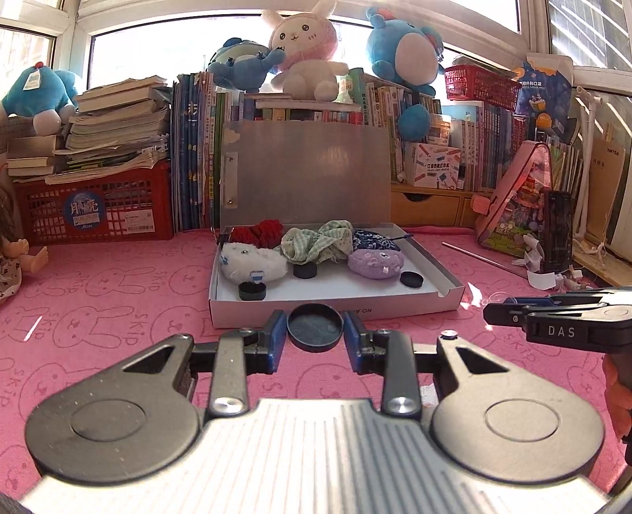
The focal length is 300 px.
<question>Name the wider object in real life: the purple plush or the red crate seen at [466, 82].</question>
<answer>red crate</answer>
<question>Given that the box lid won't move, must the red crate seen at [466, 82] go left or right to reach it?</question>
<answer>left</answer>
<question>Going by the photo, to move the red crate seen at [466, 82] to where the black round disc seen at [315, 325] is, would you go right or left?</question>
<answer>left</answer>
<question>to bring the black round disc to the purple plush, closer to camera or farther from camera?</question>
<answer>farther</answer>
